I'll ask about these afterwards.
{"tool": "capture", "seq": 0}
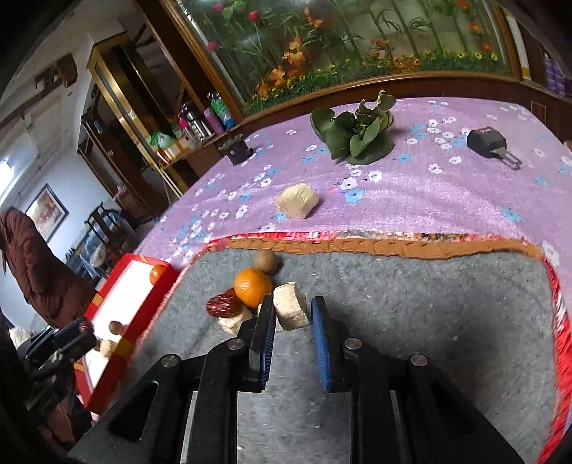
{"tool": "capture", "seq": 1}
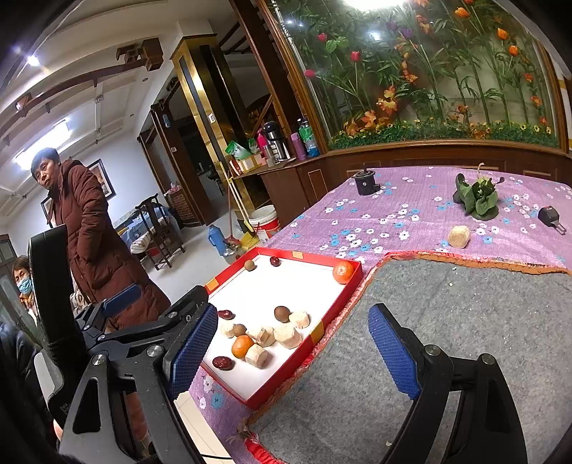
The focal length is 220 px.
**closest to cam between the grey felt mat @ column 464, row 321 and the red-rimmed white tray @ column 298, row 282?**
The grey felt mat.

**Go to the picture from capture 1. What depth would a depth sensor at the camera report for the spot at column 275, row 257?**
Roughly 458 millimeters.

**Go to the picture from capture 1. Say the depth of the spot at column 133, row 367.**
Roughly 58 millimeters.

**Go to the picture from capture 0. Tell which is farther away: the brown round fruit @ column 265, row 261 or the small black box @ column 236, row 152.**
The small black box.

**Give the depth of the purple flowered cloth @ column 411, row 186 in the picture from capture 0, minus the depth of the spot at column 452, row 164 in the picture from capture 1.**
-789 millimeters.

